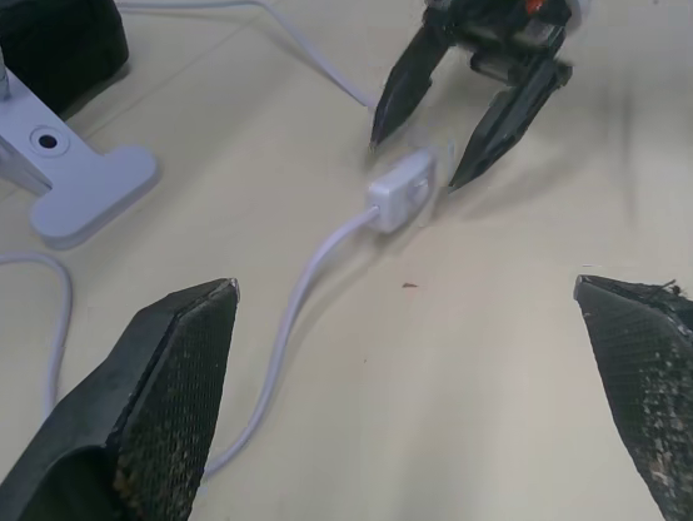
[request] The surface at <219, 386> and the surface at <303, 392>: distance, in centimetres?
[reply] 12.3 centimetres.
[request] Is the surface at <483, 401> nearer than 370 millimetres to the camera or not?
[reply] Yep.
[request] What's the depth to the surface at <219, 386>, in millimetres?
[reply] 92 millimetres.
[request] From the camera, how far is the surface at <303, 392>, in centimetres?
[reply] 21.0 centimetres.
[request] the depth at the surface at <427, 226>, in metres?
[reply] 0.266 metres.
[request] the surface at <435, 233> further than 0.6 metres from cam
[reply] Nope.
